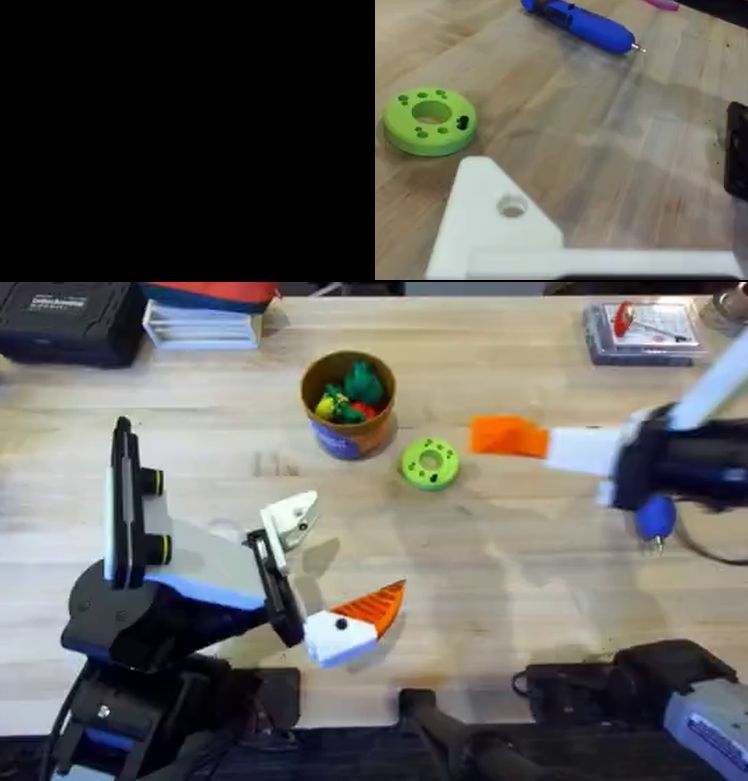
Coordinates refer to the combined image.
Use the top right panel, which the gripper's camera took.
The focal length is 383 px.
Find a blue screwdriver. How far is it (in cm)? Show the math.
Pixel: (579, 19)
Endpoints: (572, 35), (584, 9)
Size in the image = sqrt((584 - 572)^2 + (35 - 9)^2) = 29 px
Real size ≈ 4.5 cm
Depth = focal length * real size / size in the image = 383 * 4.5 / 29 = 59.4 cm
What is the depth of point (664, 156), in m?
0.45
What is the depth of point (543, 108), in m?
0.46
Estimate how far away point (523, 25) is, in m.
0.62
